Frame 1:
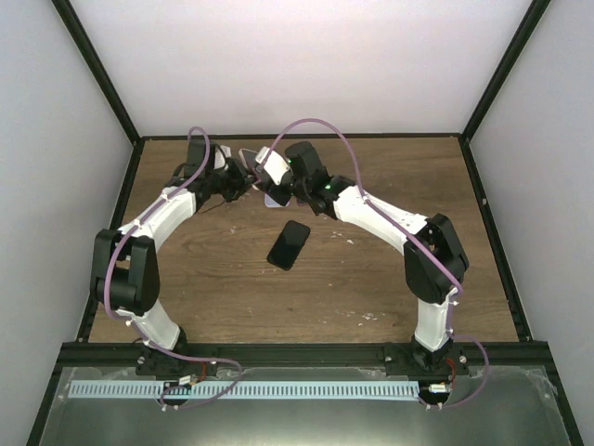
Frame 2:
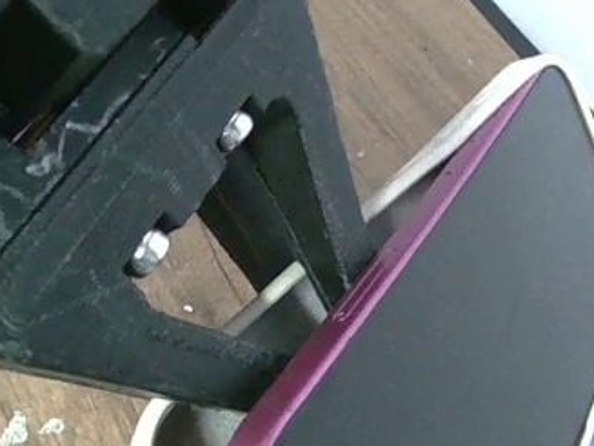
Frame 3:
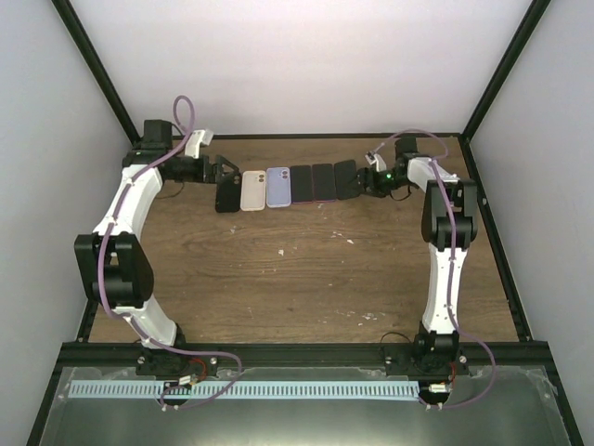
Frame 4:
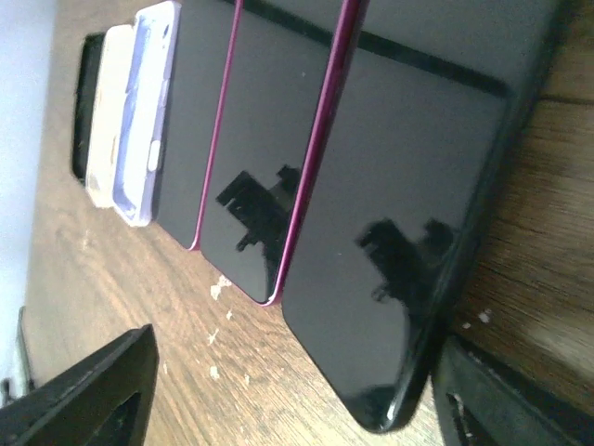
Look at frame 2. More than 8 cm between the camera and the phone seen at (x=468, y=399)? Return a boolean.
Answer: true
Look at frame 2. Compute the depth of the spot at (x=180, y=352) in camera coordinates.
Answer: Roughly 9.0 cm.
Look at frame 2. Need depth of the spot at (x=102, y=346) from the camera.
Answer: Roughly 8.1 cm from the viewpoint.
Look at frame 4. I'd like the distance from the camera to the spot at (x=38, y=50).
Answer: The camera is 63.1 cm from the spot at (x=38, y=50).
